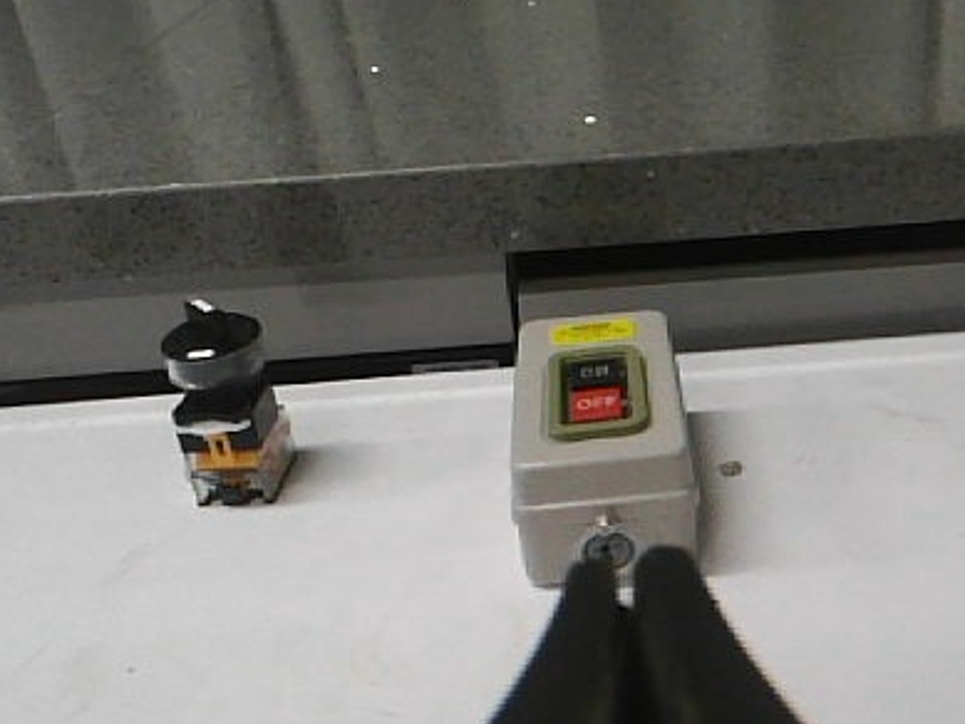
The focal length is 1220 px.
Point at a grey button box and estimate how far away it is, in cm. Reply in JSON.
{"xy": [606, 445], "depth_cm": 38.2}
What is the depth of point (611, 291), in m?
0.530
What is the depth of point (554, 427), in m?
0.389
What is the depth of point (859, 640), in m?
0.366
